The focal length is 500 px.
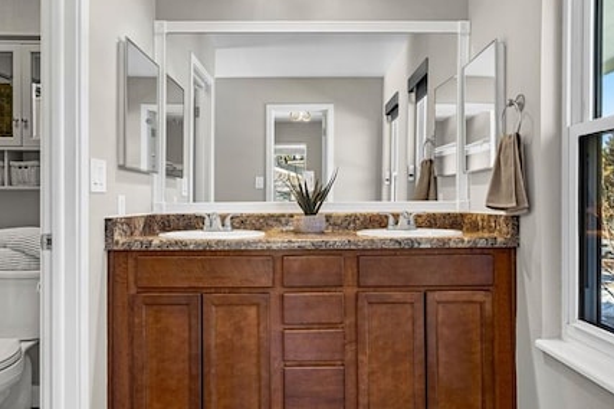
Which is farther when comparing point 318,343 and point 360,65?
point 360,65

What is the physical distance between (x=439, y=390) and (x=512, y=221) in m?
0.74

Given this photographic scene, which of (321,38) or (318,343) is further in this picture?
(321,38)

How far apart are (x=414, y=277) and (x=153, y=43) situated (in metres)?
1.71

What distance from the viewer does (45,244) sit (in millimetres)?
1676

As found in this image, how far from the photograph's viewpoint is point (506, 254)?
1993mm

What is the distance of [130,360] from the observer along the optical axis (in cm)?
196

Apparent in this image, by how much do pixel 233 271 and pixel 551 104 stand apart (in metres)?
1.33

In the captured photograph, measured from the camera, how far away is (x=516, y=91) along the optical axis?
1989mm

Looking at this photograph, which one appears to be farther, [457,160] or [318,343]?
[457,160]

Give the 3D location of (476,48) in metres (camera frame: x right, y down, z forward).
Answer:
(0.84, -0.77, 2.43)

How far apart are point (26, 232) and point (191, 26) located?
1303 millimetres

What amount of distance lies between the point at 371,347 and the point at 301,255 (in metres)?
0.46

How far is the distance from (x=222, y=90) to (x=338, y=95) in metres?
0.61

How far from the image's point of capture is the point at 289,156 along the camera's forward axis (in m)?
2.57

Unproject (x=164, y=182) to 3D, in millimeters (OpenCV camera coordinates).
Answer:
(-711, -112, 2484)

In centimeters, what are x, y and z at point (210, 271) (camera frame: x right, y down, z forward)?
(-38, 26, 196)

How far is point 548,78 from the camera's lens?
69.5 inches

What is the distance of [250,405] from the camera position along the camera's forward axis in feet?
6.48

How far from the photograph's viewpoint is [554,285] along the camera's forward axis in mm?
1765

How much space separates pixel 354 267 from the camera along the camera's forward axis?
1.98 meters
